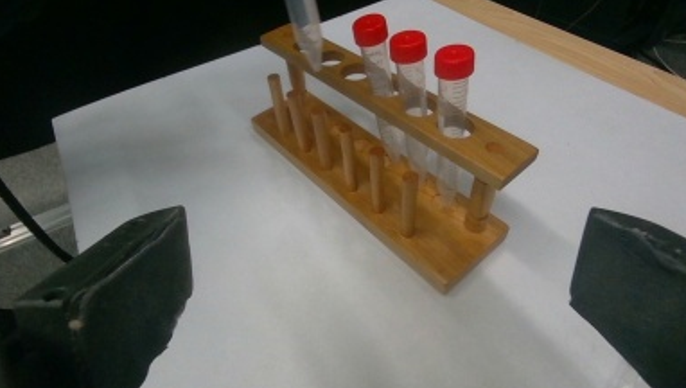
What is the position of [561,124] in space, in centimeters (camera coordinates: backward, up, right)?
(-35.8, 6.3, 20.0)

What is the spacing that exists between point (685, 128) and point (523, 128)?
0.440 ft

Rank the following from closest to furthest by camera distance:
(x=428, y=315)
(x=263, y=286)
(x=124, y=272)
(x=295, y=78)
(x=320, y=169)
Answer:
(x=124, y=272) → (x=428, y=315) → (x=263, y=286) → (x=320, y=169) → (x=295, y=78)

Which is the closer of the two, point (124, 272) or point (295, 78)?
point (124, 272)

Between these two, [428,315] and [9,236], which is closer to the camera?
[428,315]

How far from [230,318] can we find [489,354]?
162 millimetres

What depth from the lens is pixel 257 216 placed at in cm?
31.2

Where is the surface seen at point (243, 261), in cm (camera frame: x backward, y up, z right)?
(-28.4, -4.9, -7.3)

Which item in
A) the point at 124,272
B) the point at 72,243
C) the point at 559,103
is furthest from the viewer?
the point at 72,243

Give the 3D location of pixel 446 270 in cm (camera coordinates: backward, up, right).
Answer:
(-25.0, -4.9, 6.6)

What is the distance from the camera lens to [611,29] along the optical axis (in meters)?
1.343

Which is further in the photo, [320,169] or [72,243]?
[72,243]

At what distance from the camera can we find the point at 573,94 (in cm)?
38.5

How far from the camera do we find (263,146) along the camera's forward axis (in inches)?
14.56

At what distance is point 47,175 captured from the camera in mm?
1372

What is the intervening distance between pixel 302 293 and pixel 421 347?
0.274 ft

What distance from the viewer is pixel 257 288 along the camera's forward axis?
10.54 inches

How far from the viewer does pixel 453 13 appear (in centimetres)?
52.3

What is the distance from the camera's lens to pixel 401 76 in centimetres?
23.1

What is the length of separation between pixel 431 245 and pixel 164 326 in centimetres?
21.1

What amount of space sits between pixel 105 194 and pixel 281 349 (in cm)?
22.0

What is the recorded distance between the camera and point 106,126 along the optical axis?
0.410 metres
